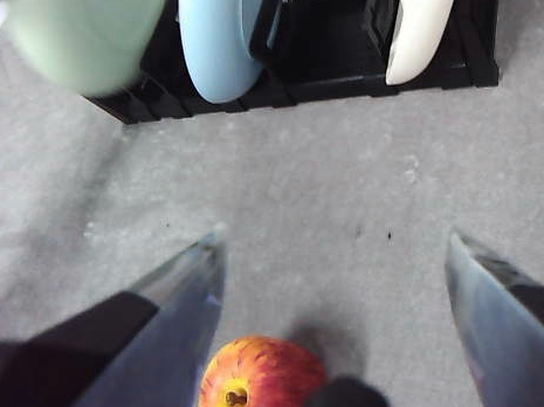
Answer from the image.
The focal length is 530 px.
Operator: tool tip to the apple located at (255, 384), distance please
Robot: 19.4 cm.
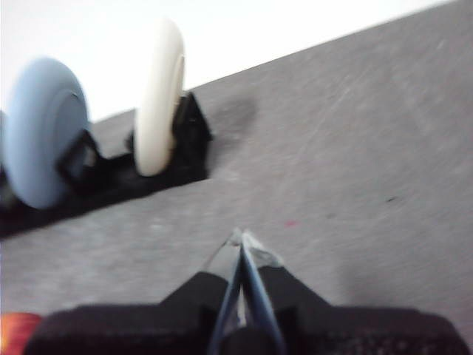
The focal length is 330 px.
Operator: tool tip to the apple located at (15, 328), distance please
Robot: 19.7 cm.
